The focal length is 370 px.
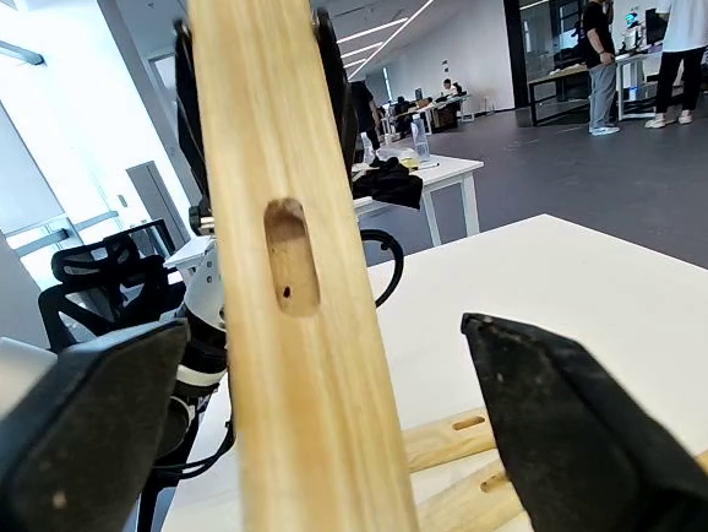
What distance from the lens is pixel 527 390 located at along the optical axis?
7.2 cm

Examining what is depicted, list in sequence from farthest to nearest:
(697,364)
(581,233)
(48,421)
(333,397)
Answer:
1. (581,233)
2. (697,364)
3. (333,397)
4. (48,421)

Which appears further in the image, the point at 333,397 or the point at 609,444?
the point at 333,397

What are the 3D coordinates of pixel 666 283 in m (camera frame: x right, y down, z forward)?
(0.387, 0.023, 0.481)

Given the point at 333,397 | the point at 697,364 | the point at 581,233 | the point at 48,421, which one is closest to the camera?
the point at 48,421

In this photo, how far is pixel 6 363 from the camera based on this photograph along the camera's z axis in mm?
234

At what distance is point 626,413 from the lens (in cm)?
5.7

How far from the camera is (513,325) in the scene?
0.08 metres

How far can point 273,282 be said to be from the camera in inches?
3.35

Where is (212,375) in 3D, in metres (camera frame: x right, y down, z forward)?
(-0.117, 0.090, 0.296)

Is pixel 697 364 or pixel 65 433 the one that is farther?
pixel 697 364

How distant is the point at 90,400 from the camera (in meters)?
0.06

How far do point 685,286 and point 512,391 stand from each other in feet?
1.74

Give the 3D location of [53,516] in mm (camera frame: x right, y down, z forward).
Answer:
(-43, 36, 49)

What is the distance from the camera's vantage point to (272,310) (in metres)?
0.08

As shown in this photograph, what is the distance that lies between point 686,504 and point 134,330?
9.7 centimetres

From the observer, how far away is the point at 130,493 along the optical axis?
0.218 ft

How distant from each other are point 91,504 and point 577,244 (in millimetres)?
722

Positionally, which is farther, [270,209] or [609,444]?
[270,209]

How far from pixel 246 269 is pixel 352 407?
0.129 ft

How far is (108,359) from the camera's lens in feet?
0.21
